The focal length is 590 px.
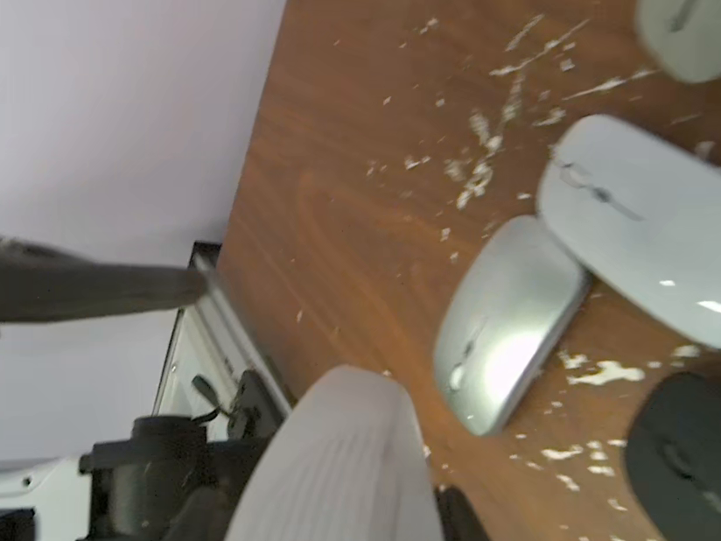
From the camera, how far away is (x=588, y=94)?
287mm

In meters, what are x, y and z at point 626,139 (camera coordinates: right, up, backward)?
(0.109, 0.052, -0.250)

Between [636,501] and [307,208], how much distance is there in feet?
1.005

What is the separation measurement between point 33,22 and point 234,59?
195 mm

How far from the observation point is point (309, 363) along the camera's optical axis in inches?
18.48

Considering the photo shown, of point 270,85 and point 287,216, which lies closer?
point 287,216

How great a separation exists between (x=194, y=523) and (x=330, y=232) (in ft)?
1.243

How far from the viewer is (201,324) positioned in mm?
639

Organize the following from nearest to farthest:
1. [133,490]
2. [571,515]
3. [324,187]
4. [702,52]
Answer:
[702,52], [571,515], [133,490], [324,187]

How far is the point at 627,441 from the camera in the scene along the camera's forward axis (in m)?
0.253

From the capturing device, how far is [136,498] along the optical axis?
1.272 ft

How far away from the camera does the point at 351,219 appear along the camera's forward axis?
0.438 metres

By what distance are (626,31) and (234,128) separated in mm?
450

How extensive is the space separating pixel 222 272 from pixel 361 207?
250 mm

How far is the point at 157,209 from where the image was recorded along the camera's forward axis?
2.075 ft

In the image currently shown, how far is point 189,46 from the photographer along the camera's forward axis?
0.573 m

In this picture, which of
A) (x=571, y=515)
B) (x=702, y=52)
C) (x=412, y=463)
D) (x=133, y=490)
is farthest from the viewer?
(x=133, y=490)

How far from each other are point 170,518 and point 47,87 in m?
0.383

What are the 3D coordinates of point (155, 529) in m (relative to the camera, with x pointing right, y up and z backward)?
(-0.131, -0.150, -0.385)

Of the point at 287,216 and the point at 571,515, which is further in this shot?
the point at 287,216

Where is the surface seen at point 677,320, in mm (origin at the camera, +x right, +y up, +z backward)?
(117, -16, -233)

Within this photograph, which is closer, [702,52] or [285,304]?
[702,52]

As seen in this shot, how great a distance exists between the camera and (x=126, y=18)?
21.01 inches
